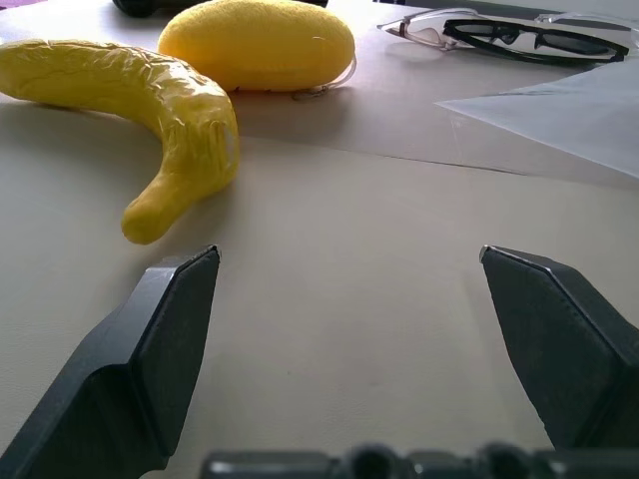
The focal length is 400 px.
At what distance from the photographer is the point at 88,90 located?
0.181 metres

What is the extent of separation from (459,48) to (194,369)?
1.244 ft

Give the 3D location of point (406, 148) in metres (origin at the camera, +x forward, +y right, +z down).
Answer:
(0.188, 0.042, -0.045)

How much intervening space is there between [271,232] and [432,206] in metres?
0.065

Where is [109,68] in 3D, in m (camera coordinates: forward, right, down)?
(0.171, -0.092, -0.076)

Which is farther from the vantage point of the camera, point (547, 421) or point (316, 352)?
point (316, 352)

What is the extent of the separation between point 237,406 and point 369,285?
0.176ft

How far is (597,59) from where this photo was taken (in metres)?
0.316

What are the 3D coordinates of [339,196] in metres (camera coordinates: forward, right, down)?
(0.156, 0.009, -0.018)

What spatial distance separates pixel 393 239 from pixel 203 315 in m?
0.075

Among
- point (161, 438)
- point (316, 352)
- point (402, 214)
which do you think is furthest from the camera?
point (402, 214)

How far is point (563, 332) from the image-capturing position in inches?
2.75

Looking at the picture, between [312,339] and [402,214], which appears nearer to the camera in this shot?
[312,339]

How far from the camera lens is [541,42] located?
32.6cm

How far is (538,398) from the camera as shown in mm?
76

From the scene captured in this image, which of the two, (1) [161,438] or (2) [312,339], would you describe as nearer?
(1) [161,438]

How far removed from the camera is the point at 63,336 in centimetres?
10.3

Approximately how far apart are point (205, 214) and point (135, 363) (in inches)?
3.50

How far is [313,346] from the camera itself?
4.20 inches

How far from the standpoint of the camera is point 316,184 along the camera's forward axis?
0.161m

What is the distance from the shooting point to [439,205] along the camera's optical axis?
15.5 cm

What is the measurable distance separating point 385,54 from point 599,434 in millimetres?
320

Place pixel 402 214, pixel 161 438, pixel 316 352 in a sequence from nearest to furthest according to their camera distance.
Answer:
1. pixel 161 438
2. pixel 316 352
3. pixel 402 214
